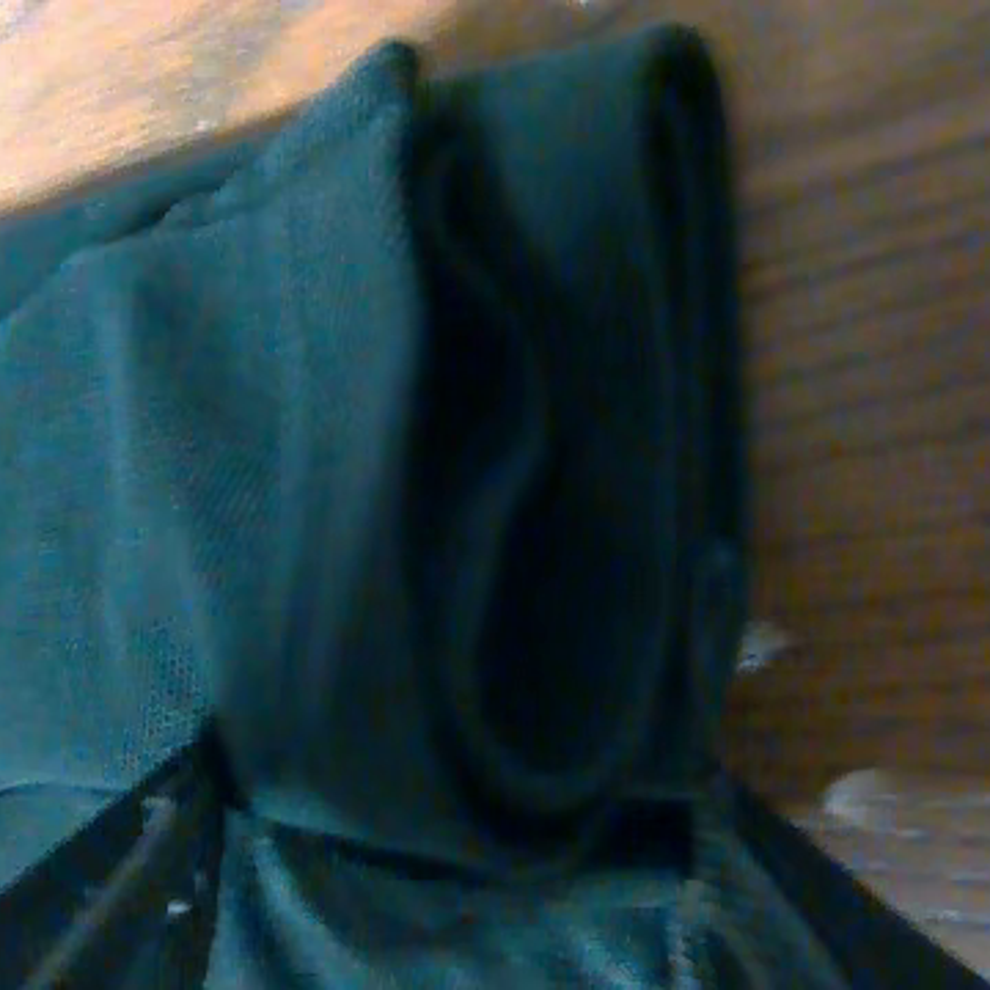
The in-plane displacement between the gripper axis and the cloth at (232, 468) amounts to 0.02 m left and 0.03 m up.
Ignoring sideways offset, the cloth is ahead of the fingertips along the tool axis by 0.02 m.
